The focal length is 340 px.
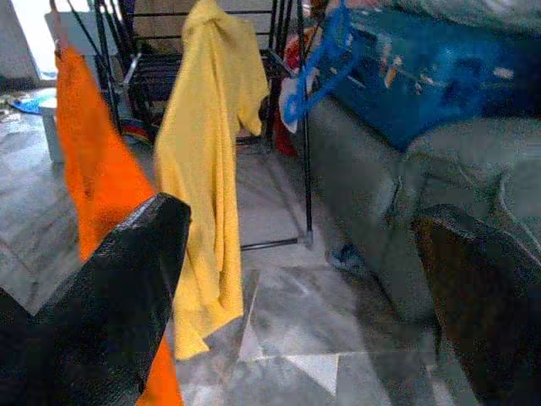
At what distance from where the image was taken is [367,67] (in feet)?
2.862

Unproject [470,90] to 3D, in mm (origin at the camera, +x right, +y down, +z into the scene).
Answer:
(402, -219, 696)

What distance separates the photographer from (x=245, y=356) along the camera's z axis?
0.828 m

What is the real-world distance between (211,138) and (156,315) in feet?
1.384

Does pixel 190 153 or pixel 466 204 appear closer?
pixel 190 153

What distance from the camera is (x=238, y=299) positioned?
0.566 meters

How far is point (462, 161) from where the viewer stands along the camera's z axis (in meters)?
0.587

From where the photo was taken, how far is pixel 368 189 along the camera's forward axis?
2.705 feet

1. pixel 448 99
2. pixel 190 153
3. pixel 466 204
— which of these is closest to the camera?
pixel 190 153

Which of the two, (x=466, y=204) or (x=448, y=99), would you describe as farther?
(x=448, y=99)

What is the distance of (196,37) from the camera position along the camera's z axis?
422 mm

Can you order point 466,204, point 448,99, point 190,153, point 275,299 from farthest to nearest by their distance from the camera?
point 275,299 > point 448,99 > point 466,204 > point 190,153

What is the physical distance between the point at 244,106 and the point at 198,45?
14.1 cm

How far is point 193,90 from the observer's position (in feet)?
1.412

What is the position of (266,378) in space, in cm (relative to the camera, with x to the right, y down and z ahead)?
(-1.2, 41.1, 78.6)

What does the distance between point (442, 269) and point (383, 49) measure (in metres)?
0.835

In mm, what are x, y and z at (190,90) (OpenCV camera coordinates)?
(-101, -134, 425)

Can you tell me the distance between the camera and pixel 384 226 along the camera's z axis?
82.2 cm

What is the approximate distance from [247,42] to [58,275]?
0.892 meters

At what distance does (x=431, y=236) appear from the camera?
0.089 m

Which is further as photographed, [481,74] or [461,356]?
[481,74]

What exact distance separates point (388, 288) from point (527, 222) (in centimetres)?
47.0
